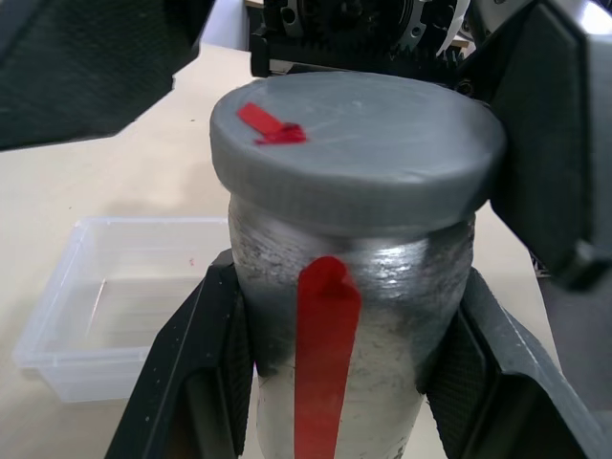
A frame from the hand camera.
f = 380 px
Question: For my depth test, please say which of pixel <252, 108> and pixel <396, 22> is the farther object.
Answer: Pixel <396, 22>.

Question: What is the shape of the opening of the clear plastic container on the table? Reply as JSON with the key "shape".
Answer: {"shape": "rectangular"}

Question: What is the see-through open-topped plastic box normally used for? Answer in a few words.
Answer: Storing or holding items

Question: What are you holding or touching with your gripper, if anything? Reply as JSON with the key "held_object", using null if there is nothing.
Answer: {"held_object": "silver container with a grey lid and red tape"}

